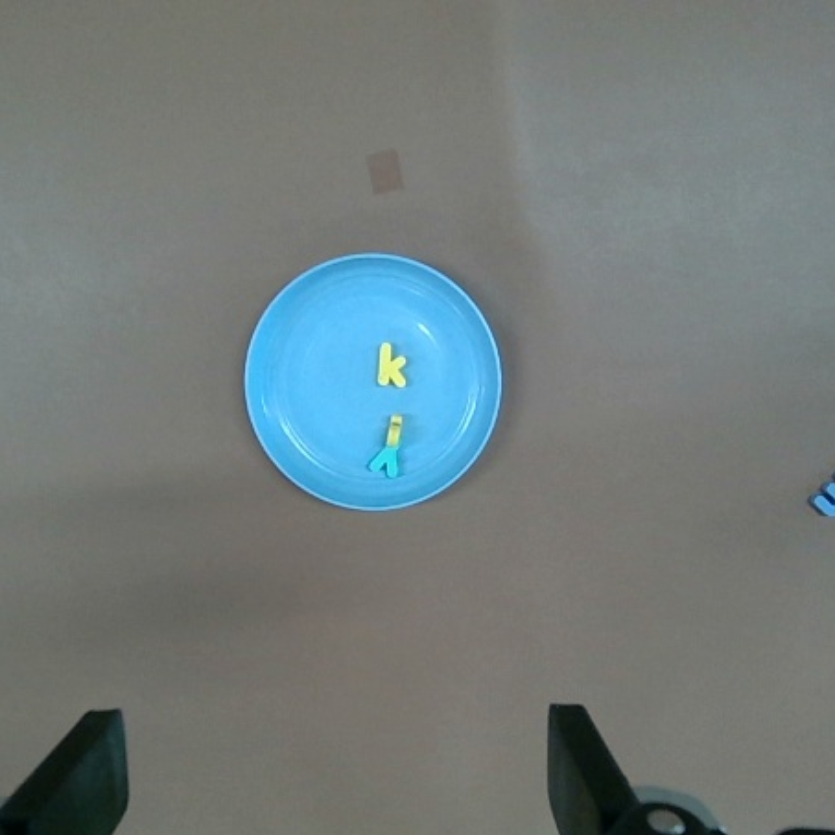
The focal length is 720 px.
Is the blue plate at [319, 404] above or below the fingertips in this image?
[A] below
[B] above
B
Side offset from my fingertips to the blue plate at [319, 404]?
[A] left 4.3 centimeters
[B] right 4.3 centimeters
A
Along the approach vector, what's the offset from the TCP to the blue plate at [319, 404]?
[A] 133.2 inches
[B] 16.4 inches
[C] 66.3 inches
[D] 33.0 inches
B
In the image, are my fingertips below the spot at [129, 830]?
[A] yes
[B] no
B
